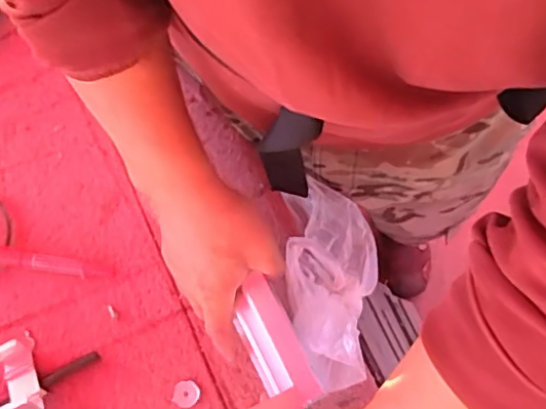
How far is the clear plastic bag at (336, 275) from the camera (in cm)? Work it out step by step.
Edge pixels: (323, 184), (323, 397)
True span ≈ 19.4 cm
Span in the image = 397 − 184 = 213 px
Focal length ≈ 590 px
Depth = focal length × true span / span in the image = 590 × 19.4 / 213 = 53.7 cm
